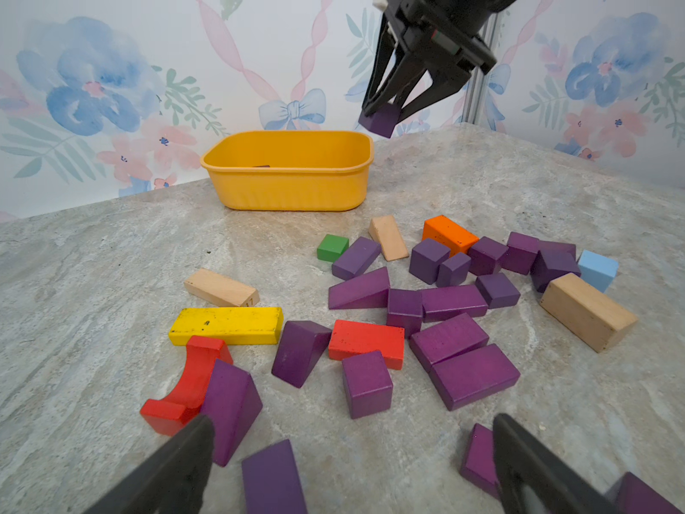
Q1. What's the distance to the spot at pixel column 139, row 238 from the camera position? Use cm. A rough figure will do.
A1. 39 cm

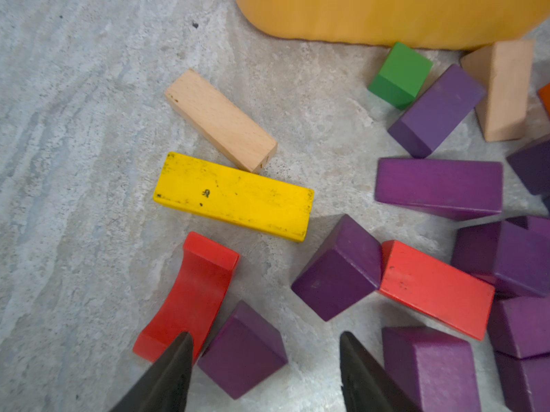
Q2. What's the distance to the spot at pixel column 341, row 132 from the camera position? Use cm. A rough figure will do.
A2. 16 cm

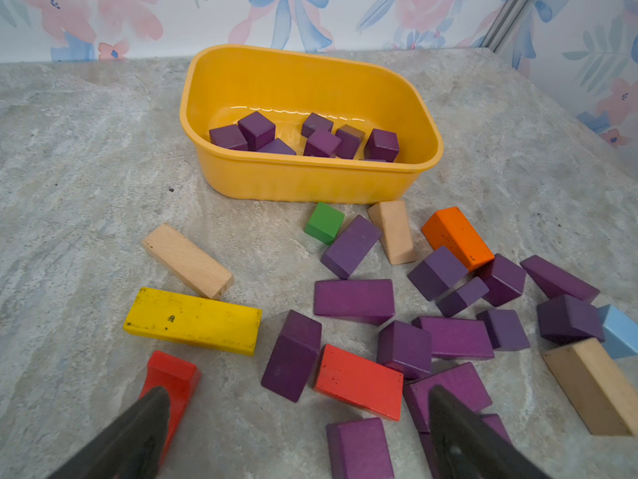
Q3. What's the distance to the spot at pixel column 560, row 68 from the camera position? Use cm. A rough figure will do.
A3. 58 cm

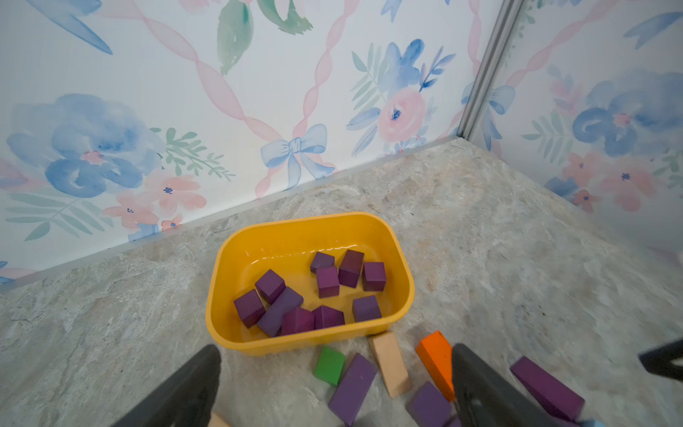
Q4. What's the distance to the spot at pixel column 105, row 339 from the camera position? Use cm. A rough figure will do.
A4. 31 cm

